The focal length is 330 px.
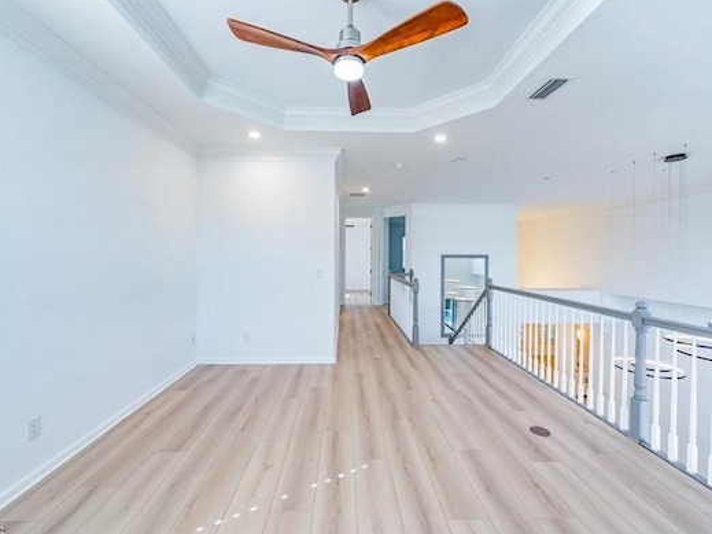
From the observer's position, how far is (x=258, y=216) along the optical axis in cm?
399

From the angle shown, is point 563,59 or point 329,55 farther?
point 563,59

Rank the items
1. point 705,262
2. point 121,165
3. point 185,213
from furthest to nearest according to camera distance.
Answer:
point 705,262, point 185,213, point 121,165

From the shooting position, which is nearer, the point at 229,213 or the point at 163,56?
the point at 163,56

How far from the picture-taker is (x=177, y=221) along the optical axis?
348 centimetres

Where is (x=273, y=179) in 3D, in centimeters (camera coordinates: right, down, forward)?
(-102, -109, 397)

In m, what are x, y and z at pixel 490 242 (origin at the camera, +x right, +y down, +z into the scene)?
(3.24, -0.62, 7.98)

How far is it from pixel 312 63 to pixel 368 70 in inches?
17.8

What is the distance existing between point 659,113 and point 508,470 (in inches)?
129

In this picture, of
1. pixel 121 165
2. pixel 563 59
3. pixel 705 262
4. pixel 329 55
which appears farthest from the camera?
pixel 705 262

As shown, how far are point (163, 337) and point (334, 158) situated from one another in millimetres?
2721

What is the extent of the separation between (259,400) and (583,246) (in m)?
8.74

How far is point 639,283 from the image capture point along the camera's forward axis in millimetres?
6873

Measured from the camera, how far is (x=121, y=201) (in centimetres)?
260

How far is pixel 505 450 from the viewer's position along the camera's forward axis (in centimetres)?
230

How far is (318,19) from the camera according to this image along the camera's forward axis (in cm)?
207

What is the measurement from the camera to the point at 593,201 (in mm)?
7142

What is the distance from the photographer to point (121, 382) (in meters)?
2.66

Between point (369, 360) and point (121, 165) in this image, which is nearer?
point (121, 165)

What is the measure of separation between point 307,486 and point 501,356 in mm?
3321

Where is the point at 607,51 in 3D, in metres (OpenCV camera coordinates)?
(1.56, -1.35, 2.04)

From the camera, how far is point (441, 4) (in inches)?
53.6

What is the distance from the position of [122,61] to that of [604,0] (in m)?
2.91
